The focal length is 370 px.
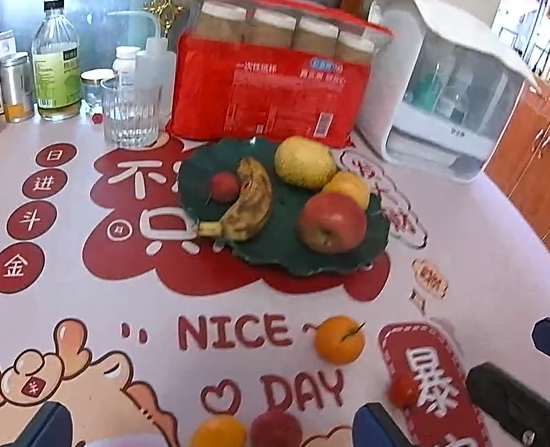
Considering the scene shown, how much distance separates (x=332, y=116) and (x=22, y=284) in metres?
0.464

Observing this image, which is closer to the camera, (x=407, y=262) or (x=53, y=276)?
(x=53, y=276)

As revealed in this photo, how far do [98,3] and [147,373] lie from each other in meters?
0.586

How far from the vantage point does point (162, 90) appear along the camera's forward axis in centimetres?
47.4

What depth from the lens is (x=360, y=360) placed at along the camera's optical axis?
29.4cm

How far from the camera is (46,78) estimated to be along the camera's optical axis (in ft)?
1.451

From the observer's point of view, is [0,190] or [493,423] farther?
[0,190]

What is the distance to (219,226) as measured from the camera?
0.325 metres

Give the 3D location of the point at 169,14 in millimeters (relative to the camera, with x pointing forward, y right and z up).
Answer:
(529, -151, 355)

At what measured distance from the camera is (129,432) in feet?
0.653

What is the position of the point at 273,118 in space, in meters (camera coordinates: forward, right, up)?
(0.512, 0.001, 0.148)

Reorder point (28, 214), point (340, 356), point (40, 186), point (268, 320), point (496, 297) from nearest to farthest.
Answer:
point (340, 356)
point (268, 320)
point (28, 214)
point (40, 186)
point (496, 297)

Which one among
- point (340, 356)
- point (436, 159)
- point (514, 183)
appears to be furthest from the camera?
point (514, 183)

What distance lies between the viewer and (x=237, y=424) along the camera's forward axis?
8.00 inches

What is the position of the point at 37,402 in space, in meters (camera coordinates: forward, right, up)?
(0.192, -0.160, -0.117)

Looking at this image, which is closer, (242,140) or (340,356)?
(340,356)

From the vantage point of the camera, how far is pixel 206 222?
340mm

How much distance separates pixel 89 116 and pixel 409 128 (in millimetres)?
495

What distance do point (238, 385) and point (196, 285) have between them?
0.097 meters

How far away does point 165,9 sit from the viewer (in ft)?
1.737

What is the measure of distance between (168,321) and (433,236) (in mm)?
372

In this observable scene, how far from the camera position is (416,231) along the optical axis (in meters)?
0.476

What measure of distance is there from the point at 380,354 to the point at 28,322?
299 millimetres
